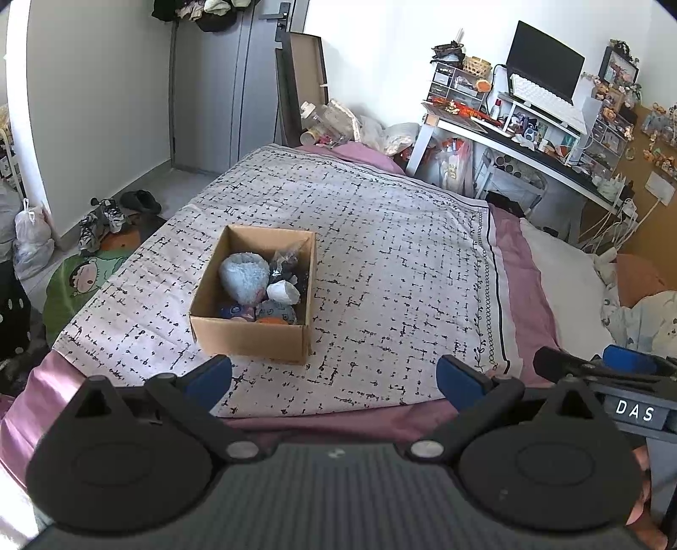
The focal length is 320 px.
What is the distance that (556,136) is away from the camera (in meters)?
1.05

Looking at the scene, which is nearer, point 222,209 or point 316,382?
point 316,382

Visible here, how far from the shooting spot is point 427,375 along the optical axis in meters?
0.43

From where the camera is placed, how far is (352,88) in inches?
47.78

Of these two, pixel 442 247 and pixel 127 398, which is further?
pixel 442 247

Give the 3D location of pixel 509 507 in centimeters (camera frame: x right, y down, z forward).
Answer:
(3.1, 4.0, 3.9)

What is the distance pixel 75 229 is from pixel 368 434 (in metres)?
1.48

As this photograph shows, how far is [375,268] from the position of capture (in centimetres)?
59.2

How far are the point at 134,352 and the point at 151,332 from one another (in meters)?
0.04

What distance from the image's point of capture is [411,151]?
3.516 ft

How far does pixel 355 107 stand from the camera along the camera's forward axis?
4.166ft

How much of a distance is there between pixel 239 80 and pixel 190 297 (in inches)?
52.36

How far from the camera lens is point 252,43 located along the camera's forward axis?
1.15m

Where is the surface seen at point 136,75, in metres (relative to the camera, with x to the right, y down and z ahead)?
(-0.993, -1.028, 1.078)

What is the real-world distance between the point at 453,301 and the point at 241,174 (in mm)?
617

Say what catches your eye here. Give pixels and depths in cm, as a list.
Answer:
- cardboard box (250, 338): 37.6 cm
- fluffy light-blue plush (244, 277): 44.1 cm
- patterned blanket (402, 275): 58.8 cm
- bed (381, 236): 66.6 cm

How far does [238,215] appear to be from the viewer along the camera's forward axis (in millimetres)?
659

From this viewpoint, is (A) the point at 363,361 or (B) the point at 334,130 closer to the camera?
(A) the point at 363,361
